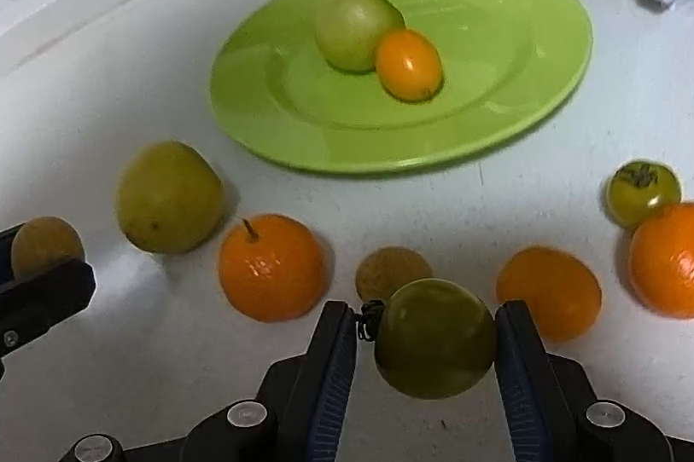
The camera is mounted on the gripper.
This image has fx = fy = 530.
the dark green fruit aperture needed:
1in.
